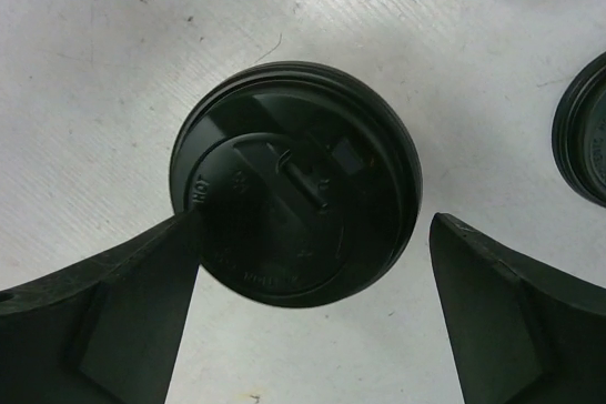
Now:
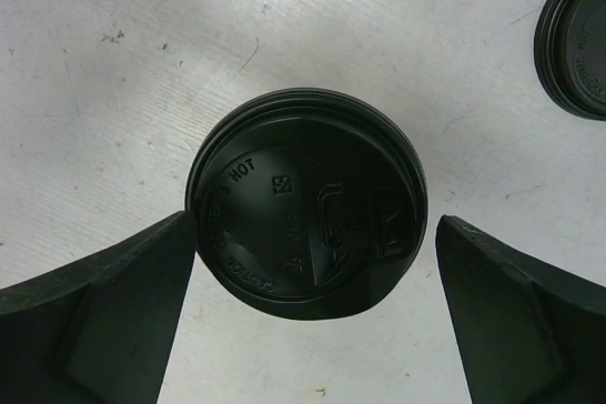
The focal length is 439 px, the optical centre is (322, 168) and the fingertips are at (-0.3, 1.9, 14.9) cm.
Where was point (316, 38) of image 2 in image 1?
[339, 49]
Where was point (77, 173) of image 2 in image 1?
[75, 119]
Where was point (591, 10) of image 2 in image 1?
out of view
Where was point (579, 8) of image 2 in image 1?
out of view
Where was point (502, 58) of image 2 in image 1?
[519, 117]
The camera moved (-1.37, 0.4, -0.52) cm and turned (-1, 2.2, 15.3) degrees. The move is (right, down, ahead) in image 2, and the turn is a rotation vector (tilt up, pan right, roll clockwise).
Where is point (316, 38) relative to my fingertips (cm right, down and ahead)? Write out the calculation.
Match in image 1: (339, 49)
Lens distortion: small
With the camera's turn undone = (339, 49) rotated by (1, -2.2, -15.3) degrees = (289, 43)
Shift in x = 289 - 316 = -27 px
Pixels from centre = 289 - 322 = -33 px
Depth = (focal length * move right - pixels from centre * move ahead) / shift = (439 * (-1.37) - (-33) * (-0.52)) / (-27) = (-601.43 - 17.16) / (-27) = -618.59 / (-27) = 22.9 cm
Right of the camera = (x - centre x) * depth / focal length = (316 - 322) * 22.9 / 439 = -0.3 cm
Down from the camera = (y - centre y) * depth / focal length = (38 - 168) * 22.9 / 439 = -6.8 cm
From the fingertips = (right, down, depth) - fingertips = (-0.3, -6.8, 22.9) - (-0.3, 1.9, 14.9) = (0.0, -8.7, 8.0) cm
Between the fingers? no
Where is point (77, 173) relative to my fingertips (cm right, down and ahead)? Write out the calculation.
Match in image 1: (75, 119)
Lens distortion: small
With the camera's turn undone = (75, 119) rotated by (1, -2.2, -15.3) degrees = (47, 181)
Shift in x = 47 - 77 = -30 px
Pixels from centre = 47 - 322 = -275 px
Depth = (focal length * move right - pixels from centre * move ahead) / shift = (439 * (-1.37) - (-275) * (-0.52)) / (-30) = (-601.43 - 143) / (-30) = -744.43 / (-30) = 24.8 cm
Right of the camera: about -14.1 cm
Down from the camera: about 0.3 cm
From the fingertips = (right, down, depth) - fingertips = (-14.1, 0.3, 24.8) - (-0.3, 1.9, 14.9) = (-13.8, -1.6, 9.9) cm
Between the fingers? no
